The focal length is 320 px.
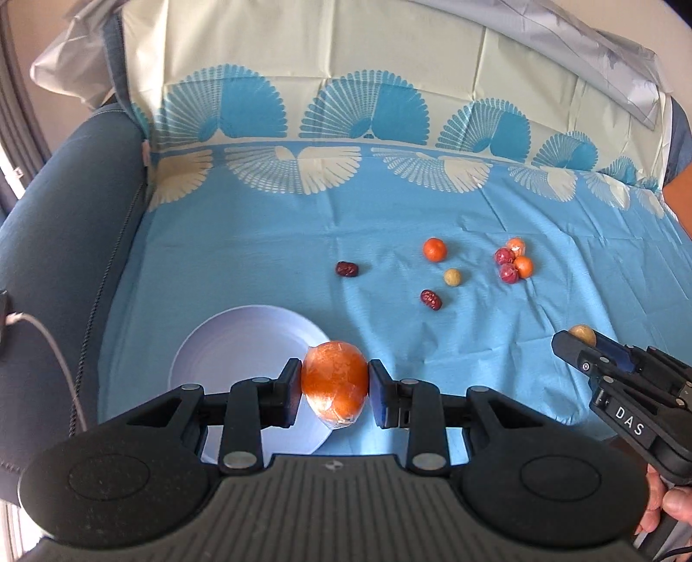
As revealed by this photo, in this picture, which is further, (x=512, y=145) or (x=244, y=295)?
(x=512, y=145)

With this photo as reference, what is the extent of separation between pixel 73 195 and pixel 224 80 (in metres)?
0.332

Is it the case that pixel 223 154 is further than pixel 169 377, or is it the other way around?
pixel 223 154

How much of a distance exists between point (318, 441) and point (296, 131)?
541 millimetres

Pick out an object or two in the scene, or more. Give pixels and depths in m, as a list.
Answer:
- small yellow-brown fruit [453, 277]: 0.437 m
- white plate [225, 337]: 0.365 m
- blue cloth [268, 242]: 0.472 m
- plastic-wrapped orange fruit [334, 383]: 0.132 m
- bare orange fruit [434, 250]: 0.460 m

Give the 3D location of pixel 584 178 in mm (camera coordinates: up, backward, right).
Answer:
(301, -649, 678)

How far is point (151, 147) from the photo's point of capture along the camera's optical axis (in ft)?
1.661

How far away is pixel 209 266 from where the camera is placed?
17.12 inches

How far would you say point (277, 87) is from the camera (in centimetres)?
50.4

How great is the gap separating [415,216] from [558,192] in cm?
43.2

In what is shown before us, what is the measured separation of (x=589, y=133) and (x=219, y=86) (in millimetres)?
929

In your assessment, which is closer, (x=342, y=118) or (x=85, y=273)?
(x=85, y=273)

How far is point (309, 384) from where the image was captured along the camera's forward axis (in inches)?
5.34

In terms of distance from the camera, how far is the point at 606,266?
502 mm

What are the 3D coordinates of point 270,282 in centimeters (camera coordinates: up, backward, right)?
(0.8, -43.2, -9.0)

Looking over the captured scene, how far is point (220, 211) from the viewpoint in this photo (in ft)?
1.656

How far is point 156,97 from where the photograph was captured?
0.450 m

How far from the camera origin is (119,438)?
5.8 centimetres
